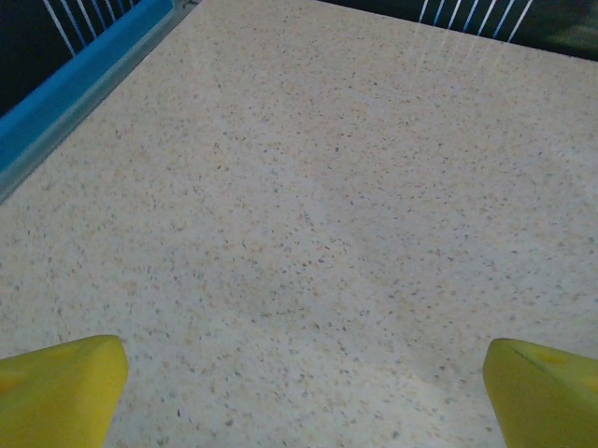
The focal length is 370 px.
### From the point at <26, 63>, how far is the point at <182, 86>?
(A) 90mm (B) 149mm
B

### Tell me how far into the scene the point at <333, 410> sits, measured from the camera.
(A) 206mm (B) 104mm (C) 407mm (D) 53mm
A

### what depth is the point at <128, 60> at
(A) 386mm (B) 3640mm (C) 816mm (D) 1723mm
A

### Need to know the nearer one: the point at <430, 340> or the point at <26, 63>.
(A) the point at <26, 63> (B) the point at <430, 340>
B

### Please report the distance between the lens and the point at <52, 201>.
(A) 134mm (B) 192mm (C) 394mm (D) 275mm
D

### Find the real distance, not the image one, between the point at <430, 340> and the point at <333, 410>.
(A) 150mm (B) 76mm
B

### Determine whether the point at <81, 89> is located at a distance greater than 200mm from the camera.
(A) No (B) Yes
B

